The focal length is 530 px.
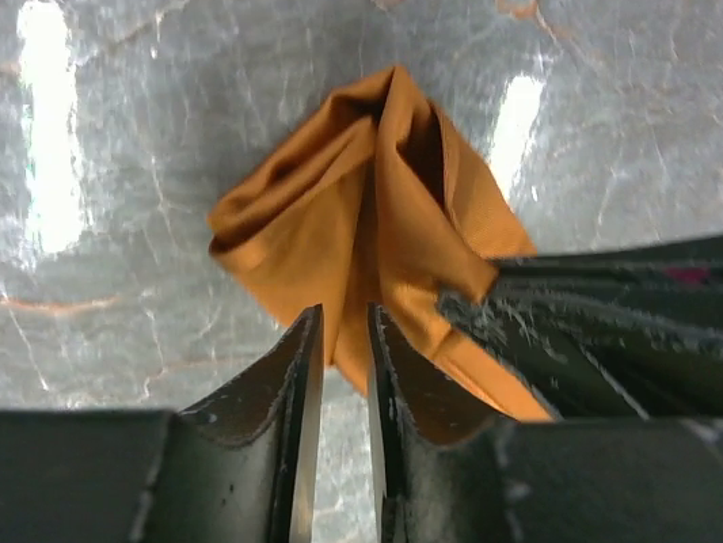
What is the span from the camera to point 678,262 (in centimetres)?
10.5

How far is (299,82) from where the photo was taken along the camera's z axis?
163mm

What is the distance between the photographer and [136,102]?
0.152 m

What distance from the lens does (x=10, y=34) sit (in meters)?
0.135

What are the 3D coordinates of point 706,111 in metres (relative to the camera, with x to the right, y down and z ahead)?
(0.142, -0.066, 0.217)

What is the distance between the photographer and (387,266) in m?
0.152

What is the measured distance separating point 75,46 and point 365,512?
0.751ft

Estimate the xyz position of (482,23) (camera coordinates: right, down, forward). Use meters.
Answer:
(0.040, -0.082, 0.173)

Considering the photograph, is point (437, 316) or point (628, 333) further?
point (437, 316)

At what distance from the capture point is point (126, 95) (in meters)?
0.150

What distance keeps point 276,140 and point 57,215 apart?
0.071m

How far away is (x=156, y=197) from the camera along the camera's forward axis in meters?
0.165

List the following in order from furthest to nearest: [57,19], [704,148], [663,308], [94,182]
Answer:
1. [704,148]
2. [94,182]
3. [57,19]
4. [663,308]

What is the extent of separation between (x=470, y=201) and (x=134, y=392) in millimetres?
138

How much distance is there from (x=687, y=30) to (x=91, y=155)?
0.215m

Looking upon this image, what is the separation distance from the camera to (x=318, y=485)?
24.3 cm

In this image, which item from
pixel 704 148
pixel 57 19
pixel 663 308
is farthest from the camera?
pixel 704 148

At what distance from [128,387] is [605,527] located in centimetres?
19.0

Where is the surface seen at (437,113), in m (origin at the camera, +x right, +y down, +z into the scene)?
(0.023, -0.048, 0.161)

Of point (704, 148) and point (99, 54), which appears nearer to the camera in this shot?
point (99, 54)

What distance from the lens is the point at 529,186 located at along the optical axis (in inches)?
8.14

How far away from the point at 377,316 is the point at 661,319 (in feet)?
0.211

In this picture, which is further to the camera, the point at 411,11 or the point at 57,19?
the point at 411,11
